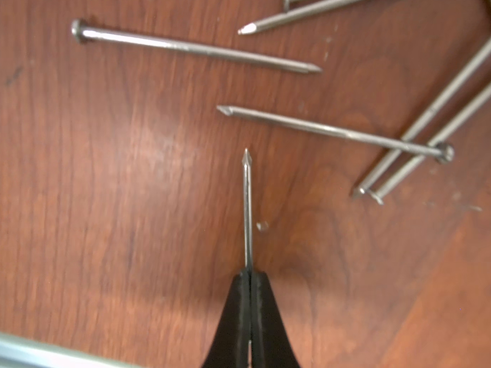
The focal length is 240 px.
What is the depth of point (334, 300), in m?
0.10
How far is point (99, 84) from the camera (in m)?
0.08
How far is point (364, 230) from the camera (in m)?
0.09
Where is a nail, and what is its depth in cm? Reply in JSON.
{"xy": [441, 151], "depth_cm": 8.0}
